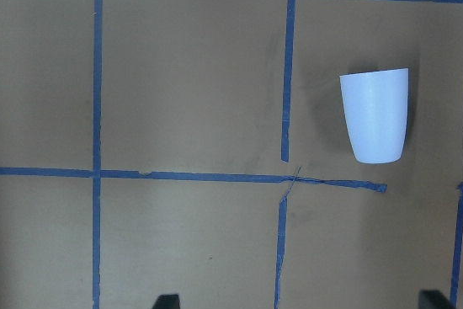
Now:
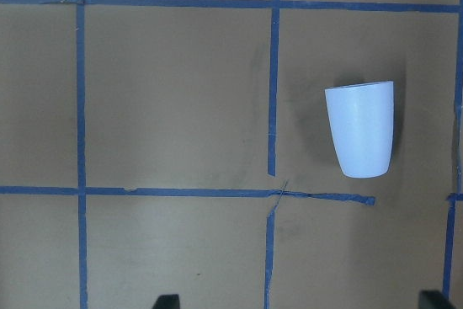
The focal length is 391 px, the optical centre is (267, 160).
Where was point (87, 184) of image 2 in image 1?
[102, 167]
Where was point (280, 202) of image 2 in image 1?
[293, 188]
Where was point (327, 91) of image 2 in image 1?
[342, 77]
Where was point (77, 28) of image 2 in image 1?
[95, 12]
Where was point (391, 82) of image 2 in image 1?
[406, 69]
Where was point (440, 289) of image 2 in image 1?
[449, 278]
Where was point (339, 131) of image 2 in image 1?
[354, 117]
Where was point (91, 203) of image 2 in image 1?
[105, 186]
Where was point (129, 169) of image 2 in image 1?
[144, 153]
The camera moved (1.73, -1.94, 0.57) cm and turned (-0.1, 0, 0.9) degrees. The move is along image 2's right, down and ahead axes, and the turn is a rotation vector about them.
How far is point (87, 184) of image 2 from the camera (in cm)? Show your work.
Same point in image 1: (102, 167)
Lens distortion: small
Without the rotation = (102, 167) rotated by (0.1, 0, -0.9) degrees = (102, 169)
Shift in x = 102 - 87 = 15 px
Pixels from centre = 102 - 267 = -165 px
Depth = (focal length · move right - pixels from centre · move ahead) / shift = (391 · 1.73 - (-165) · 0.57) / 15 = (676.43 - (-94.05)) / 15 = 770.48 / 15 = 51.4 cm
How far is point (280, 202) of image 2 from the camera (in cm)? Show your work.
Same point in image 1: (293, 188)
Lens distortion: small
Without the rotation = (293, 188) rotated by (0.1, 0, -0.9) degrees = (293, 187)
Shift in y = 187 - 202 = -15 px
Pixels from centre = 187 - 160 = 27 px
Depth = (focal length · move down - pixels from centre · move ahead) / shift = (391 · (-1.94) - 27 · 0.57) / (-15) = (-758.54 - 15.39) / (-15) = -773.93 / (-15) = 51.6 cm
